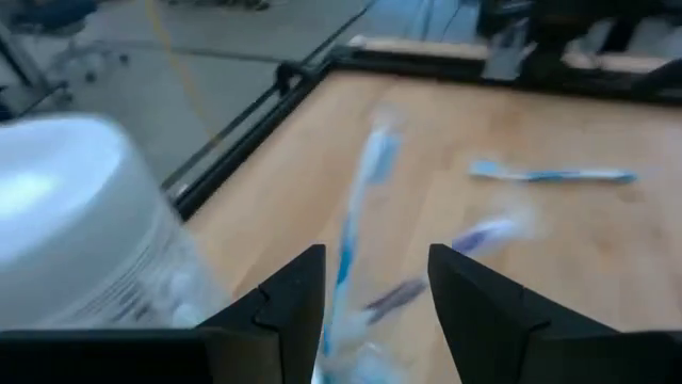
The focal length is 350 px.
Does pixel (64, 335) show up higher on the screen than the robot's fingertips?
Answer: no
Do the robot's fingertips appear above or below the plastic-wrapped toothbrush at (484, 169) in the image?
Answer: below
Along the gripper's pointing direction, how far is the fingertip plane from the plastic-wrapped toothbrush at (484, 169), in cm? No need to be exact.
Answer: 32 cm
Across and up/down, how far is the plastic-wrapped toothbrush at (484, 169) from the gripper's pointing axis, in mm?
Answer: right: 164 mm, down: 60 mm
